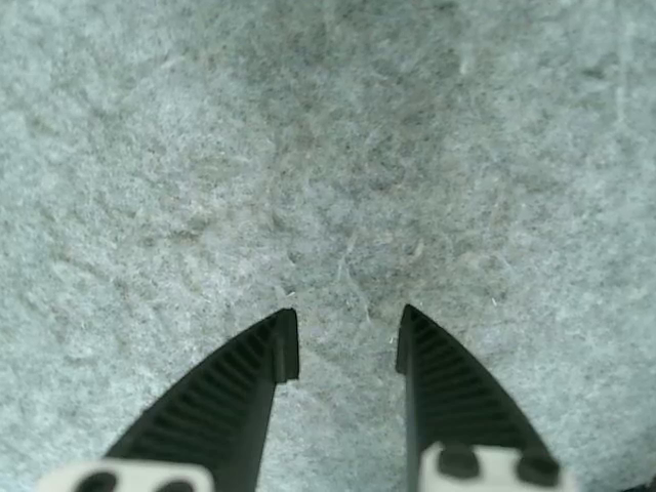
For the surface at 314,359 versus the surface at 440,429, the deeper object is the surface at 314,359.
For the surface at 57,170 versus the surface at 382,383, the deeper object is the surface at 382,383.
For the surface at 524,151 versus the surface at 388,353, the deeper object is the surface at 388,353.
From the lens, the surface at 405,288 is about 0.178 m away.
